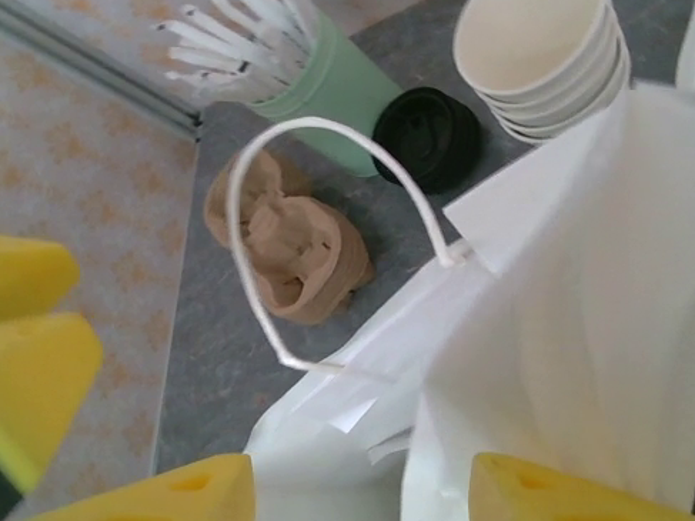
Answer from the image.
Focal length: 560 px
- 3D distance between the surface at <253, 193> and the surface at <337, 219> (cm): 15.7
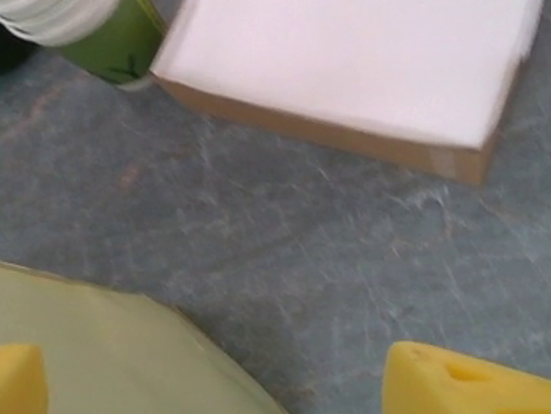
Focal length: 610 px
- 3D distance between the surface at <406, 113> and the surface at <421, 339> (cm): 12.5
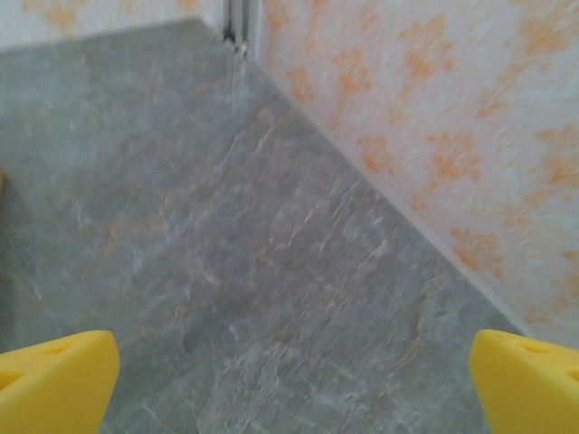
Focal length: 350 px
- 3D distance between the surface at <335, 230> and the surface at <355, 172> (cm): 7.2
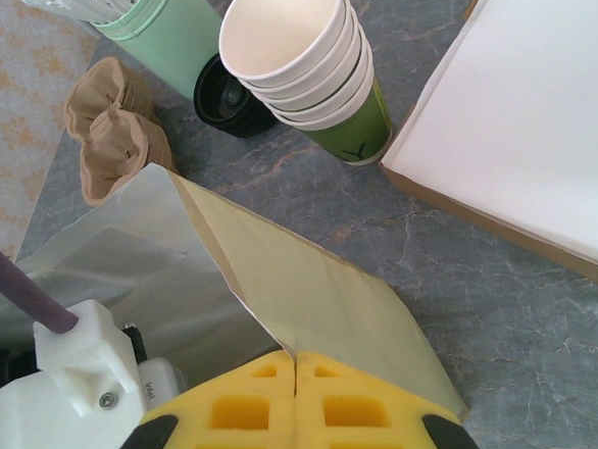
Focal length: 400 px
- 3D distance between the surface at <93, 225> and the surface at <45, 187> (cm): 62.2
